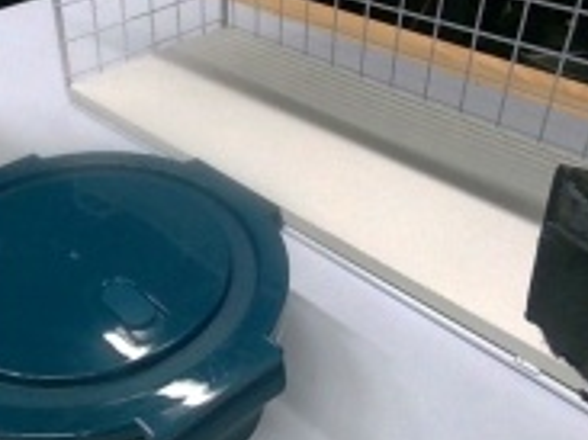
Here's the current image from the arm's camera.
| farther from lens, the round container @ x=104, y=425 or the point at x=59, y=290 | the point at x=59, y=290 |
| the point at x=586, y=342 depth value | 9.2 cm |
| the point at x=284, y=322 or the point at x=24, y=207 in front | the point at x=24, y=207 |
| line length the point at x=213, y=425 to the round container @ x=104, y=425 | 3.0 cm |
| lens-to-point at x=406, y=374 distance | 30.0 cm |
| range to the point at x=213, y=425 | 19.4 cm |
| line length the point at x=24, y=207 to the point at x=406, y=374 | 16.8 cm |
| Euclidean distance the point at x=59, y=290 to the point at x=72, y=216 | 4.1 cm |
